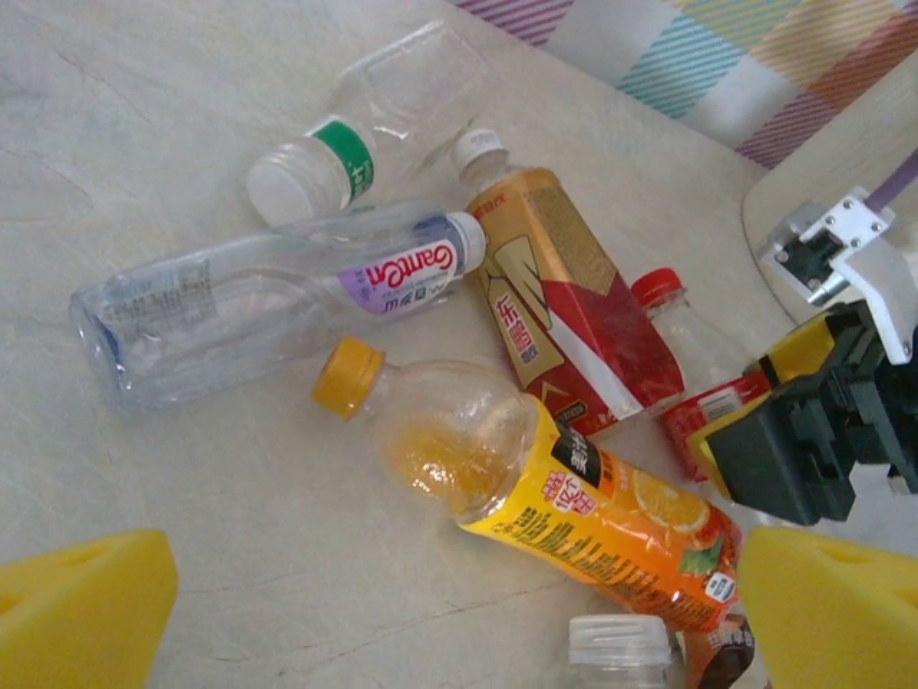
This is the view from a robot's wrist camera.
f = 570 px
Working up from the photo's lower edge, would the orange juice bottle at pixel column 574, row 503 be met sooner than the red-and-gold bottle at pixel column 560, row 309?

yes

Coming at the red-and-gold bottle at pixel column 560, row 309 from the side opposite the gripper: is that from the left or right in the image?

right

